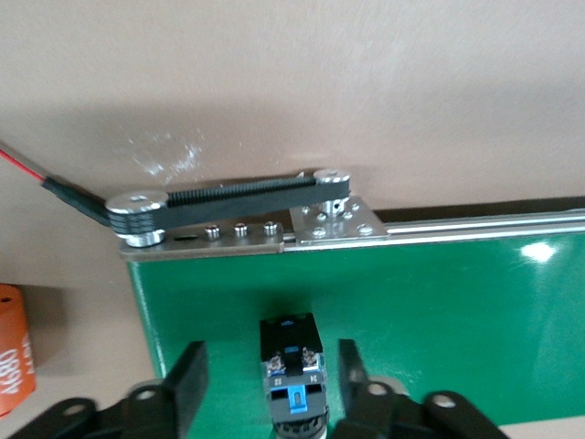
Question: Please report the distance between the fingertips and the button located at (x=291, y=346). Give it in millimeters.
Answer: 12 millimeters

